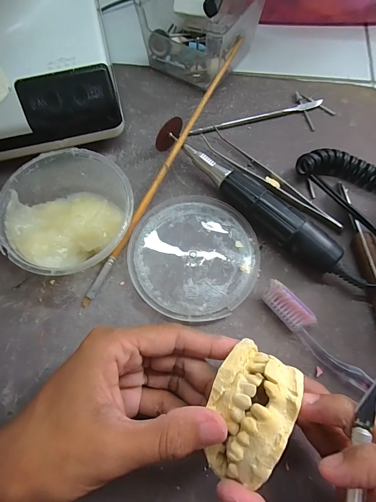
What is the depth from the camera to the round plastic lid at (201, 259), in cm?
23.8
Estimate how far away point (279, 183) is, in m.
0.252
